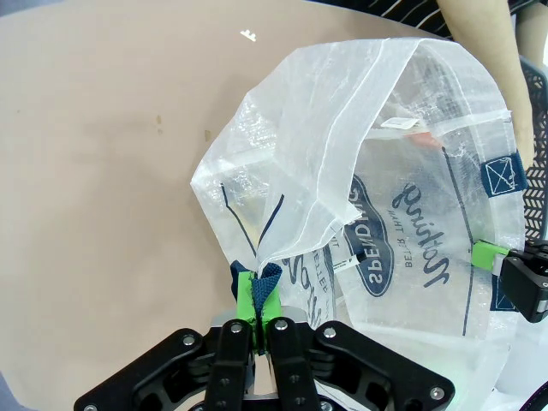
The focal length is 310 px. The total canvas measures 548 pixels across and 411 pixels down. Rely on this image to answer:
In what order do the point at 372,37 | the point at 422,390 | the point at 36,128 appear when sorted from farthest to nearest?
the point at 372,37 → the point at 36,128 → the point at 422,390

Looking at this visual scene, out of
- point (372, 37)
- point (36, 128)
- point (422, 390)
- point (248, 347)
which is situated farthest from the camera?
point (372, 37)

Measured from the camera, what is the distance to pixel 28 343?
301 mm

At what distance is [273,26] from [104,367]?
1.658ft

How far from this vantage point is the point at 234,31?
1.078 ft

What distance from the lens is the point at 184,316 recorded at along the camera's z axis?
0.366 meters

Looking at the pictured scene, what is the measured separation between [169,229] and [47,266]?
0.169 m

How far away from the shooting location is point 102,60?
0.288 metres

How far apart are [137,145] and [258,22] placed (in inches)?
8.40

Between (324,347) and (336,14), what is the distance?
0.428 m

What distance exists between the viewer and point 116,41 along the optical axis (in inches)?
11.33

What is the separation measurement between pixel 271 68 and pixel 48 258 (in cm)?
36.2

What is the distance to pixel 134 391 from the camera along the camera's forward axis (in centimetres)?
7.6

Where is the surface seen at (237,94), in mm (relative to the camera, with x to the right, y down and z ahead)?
(-51, -149, 344)

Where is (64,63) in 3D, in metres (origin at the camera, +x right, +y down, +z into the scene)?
(-0.258, -0.188, 0.272)

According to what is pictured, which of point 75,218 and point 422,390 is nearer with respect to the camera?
point 422,390

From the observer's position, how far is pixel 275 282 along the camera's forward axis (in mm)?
140

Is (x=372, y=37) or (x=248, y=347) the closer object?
(x=248, y=347)

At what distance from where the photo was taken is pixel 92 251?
0.320 metres

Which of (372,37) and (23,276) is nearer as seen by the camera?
(23,276)

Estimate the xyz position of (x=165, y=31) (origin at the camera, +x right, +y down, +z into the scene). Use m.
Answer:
(-0.137, -0.226, 0.304)

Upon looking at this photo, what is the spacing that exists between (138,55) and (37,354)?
1.371 feet

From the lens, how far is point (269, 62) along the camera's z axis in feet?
1.141
